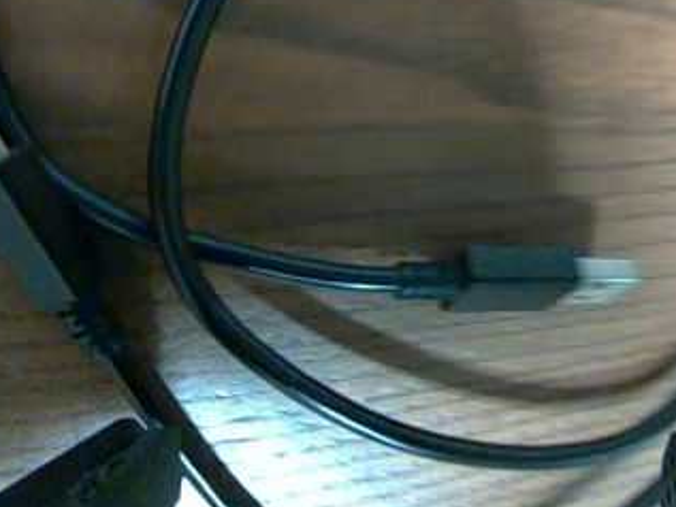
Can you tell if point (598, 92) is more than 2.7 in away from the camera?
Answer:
Yes.
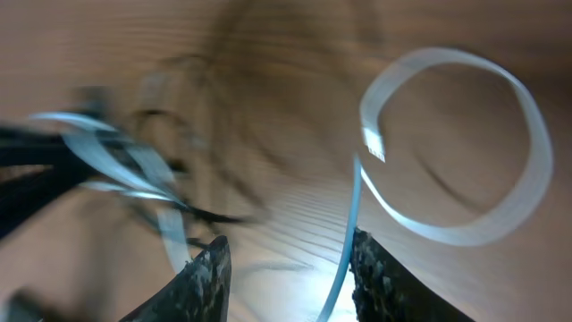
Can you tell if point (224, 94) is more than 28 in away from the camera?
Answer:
No.
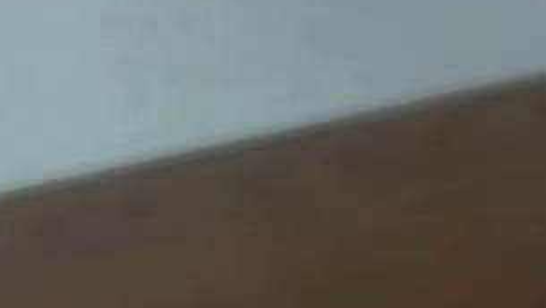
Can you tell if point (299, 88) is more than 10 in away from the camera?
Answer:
Yes.
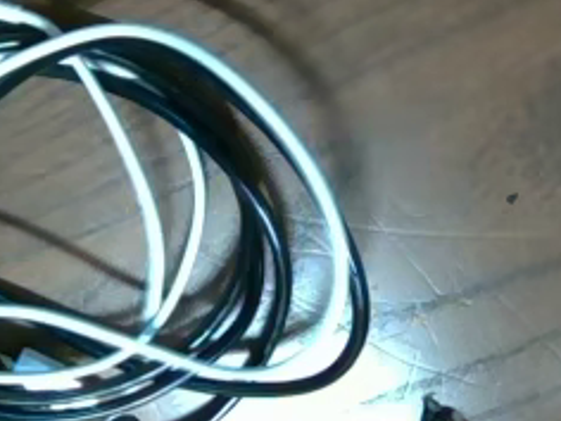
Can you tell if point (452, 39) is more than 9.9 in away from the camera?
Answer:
No.
